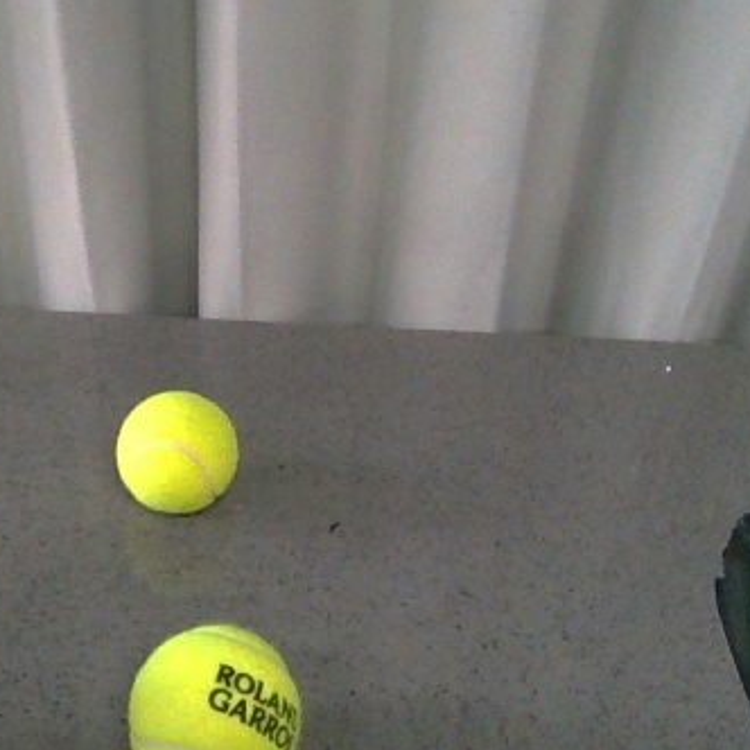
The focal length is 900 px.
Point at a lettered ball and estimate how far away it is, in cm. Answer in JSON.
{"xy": [213, 714], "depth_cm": 33.0}
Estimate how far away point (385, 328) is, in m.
0.722
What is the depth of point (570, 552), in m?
0.499
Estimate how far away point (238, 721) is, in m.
0.332
